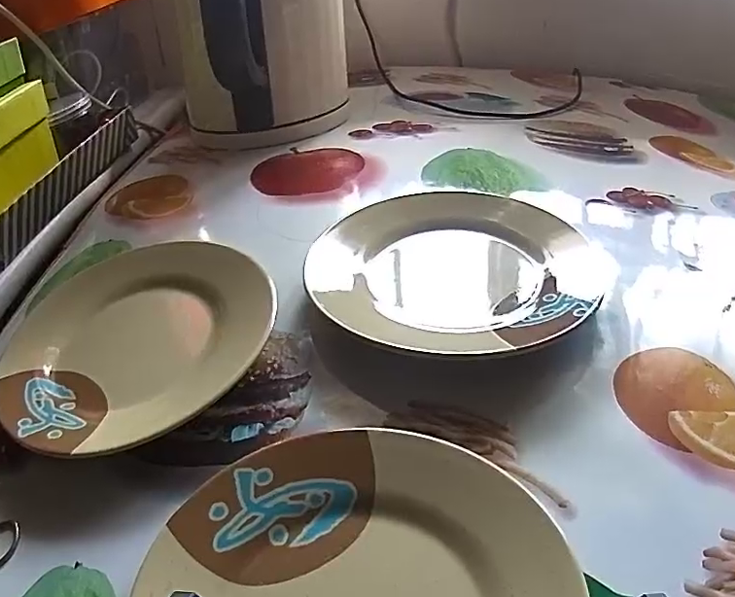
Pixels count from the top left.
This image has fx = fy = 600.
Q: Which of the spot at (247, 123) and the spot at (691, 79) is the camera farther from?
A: The spot at (691, 79).
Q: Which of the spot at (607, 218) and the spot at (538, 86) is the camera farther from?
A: The spot at (538, 86).
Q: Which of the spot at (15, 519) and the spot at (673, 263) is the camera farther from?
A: The spot at (673, 263).
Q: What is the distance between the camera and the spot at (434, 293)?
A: About 29.7 centimeters.
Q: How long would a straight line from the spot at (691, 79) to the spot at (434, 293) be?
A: About 56.7 centimeters.
